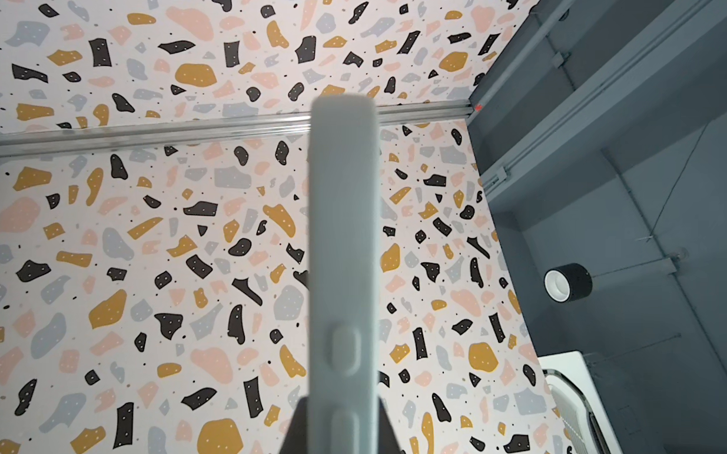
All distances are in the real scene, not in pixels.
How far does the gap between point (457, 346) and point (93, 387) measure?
0.622 m

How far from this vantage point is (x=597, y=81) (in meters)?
2.214

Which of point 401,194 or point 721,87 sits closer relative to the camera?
point 401,194

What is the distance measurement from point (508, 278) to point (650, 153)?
2143mm

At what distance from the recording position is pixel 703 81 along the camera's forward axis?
216.2 cm

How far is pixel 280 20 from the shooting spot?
0.565 metres

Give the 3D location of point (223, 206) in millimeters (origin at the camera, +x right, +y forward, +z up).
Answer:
(-263, 720, 37)

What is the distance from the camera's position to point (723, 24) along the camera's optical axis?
1.756m

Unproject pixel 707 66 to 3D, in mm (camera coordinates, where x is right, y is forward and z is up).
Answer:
(1704, 2051, 762)

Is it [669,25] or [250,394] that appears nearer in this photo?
[250,394]

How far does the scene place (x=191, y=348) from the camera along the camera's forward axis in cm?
63.8

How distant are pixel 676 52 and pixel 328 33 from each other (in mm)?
2010

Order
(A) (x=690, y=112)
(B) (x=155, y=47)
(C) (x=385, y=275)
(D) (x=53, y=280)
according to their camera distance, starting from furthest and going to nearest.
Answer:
1. (A) (x=690, y=112)
2. (C) (x=385, y=275)
3. (D) (x=53, y=280)
4. (B) (x=155, y=47)

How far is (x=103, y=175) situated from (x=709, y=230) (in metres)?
2.828

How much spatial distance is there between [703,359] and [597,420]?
2.558ft

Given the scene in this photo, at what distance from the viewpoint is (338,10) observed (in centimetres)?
58.4

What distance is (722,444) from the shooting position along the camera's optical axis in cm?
244.3

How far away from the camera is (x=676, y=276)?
2.480m

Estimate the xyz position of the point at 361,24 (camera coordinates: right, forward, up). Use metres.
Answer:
(-0.006, 0.625, 0.310)

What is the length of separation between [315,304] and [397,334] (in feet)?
2.404

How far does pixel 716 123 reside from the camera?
215.7 cm

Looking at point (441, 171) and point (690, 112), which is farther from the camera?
point (690, 112)

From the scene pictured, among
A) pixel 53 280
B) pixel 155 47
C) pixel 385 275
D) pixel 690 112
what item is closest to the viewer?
pixel 155 47
